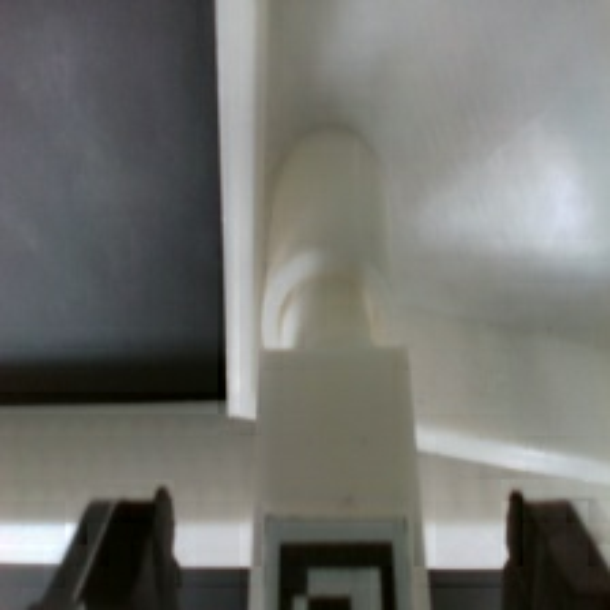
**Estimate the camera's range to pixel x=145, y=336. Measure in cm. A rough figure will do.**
Approximately 16 centimeters.

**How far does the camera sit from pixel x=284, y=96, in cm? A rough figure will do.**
Roughly 11 centimeters.

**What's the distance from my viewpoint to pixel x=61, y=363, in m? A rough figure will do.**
Somewhere near 0.17 meters.

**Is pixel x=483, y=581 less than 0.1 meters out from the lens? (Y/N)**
N.

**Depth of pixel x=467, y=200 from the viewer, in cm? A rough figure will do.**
12 centimeters, roughly.

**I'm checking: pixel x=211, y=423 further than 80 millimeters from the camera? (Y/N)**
Y.

